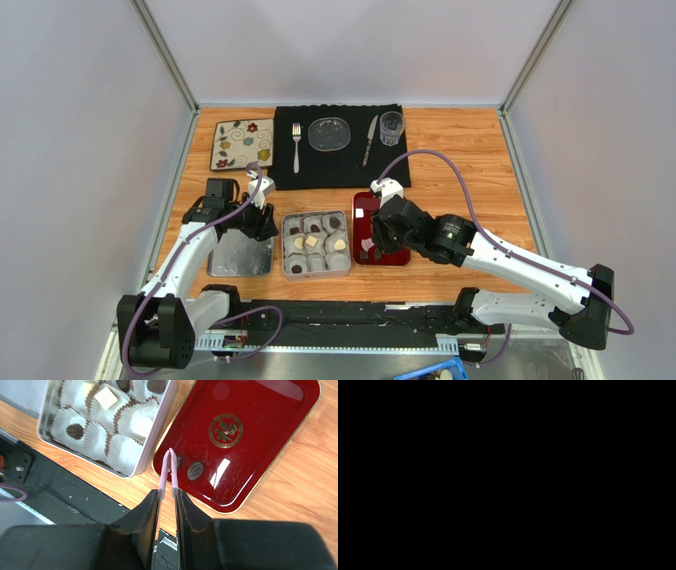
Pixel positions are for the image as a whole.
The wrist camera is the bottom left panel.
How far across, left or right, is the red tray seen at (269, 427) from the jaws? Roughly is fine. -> Right 16 centimeters
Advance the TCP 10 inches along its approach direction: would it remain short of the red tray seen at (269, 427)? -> Nope
